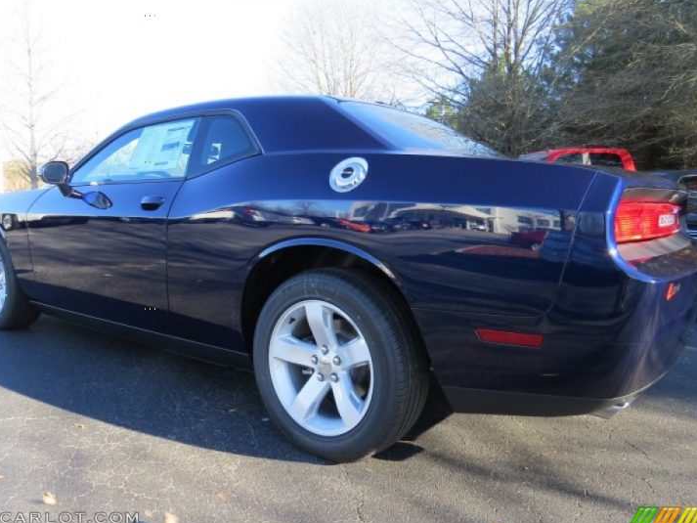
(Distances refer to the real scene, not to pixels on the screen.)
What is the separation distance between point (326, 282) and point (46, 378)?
2.11 m

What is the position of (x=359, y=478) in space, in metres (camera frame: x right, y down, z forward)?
(0.05, 0.92, 2.28)

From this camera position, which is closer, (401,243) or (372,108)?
(401,243)

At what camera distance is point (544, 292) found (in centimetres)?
188

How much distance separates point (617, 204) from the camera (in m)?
1.90

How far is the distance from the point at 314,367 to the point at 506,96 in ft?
51.6

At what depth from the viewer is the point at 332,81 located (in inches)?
994

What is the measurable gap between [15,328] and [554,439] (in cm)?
393

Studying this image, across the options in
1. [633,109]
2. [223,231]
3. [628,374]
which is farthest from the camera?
[633,109]

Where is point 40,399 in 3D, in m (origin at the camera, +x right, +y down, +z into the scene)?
(-1.73, 0.77, 2.99)

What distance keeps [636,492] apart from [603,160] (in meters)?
10.8

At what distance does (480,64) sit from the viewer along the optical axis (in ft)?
58.4

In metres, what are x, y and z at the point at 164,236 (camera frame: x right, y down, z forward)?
(-0.94, -0.13, 2.75)

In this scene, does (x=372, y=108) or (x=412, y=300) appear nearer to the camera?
(x=412, y=300)

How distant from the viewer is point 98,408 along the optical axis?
9.47ft

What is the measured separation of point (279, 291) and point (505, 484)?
126cm

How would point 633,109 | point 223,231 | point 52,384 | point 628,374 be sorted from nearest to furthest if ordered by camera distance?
point 628,374
point 223,231
point 52,384
point 633,109

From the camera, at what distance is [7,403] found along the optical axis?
2.95 meters

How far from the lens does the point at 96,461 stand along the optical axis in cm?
238

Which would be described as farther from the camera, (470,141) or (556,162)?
(470,141)

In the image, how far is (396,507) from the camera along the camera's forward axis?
2086mm

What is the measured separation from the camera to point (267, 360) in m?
2.49

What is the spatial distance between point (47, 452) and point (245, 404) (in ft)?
3.19
